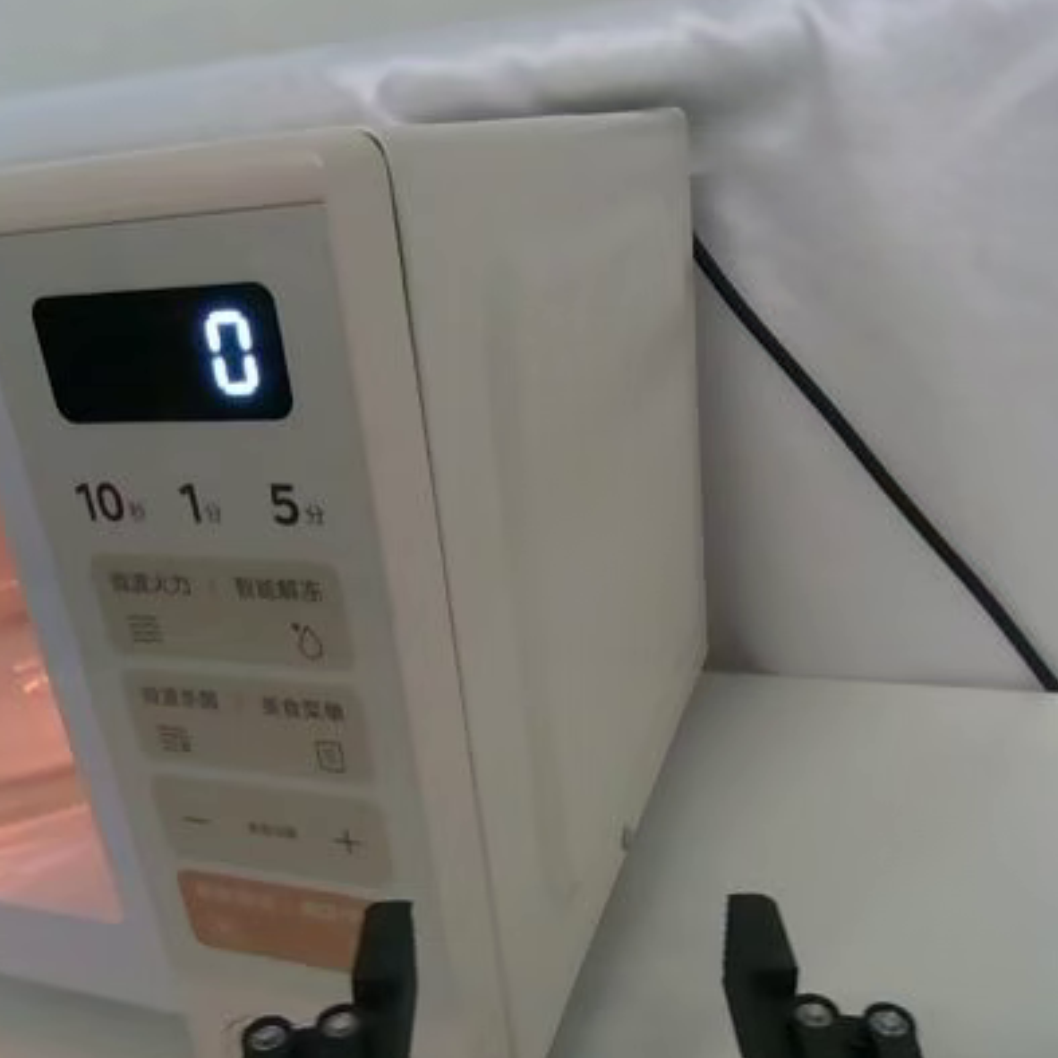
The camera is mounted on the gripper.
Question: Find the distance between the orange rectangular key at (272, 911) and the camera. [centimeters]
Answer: I'd say 24.1 cm.

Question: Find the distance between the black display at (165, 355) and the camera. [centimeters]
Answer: I'd say 19.0 cm.

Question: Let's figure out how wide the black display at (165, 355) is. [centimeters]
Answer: Approximately 2.4 cm.

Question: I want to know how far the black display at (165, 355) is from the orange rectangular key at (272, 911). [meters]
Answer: Straight line: 0.127 m.

